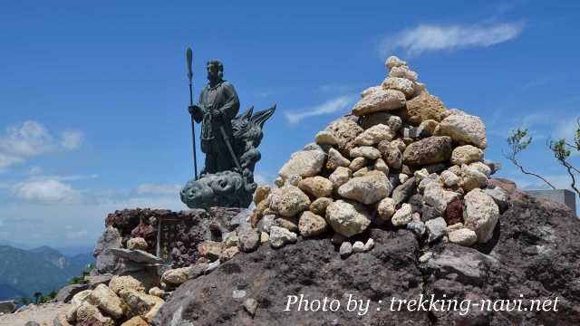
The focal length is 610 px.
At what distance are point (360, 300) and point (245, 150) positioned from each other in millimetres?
10258

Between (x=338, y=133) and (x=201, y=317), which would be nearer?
(x=201, y=317)

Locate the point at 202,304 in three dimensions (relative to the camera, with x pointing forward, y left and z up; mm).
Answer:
(4039, 578, -938)

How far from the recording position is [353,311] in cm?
373

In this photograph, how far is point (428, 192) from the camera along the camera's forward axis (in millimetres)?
4230

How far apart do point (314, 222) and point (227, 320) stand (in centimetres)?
87

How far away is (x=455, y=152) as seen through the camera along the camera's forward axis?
4.58 metres

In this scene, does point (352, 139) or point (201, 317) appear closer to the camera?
point (201, 317)

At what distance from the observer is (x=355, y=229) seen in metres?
4.07

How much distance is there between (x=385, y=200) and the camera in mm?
4180

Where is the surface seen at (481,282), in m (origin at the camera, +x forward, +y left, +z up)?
(3.76, -1.18, -0.73)

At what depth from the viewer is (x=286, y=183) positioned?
4.68 meters

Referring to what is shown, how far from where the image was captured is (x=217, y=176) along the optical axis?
1322 centimetres

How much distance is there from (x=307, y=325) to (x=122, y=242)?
586 cm

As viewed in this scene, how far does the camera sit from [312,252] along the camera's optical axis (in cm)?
409

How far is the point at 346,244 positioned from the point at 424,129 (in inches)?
49.7

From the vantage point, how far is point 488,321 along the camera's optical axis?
145 inches

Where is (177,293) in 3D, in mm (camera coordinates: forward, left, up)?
(4414, 815, -946)

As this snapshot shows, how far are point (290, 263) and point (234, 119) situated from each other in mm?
10247

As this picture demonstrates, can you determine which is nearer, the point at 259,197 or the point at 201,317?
the point at 201,317

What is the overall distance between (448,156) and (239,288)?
186cm
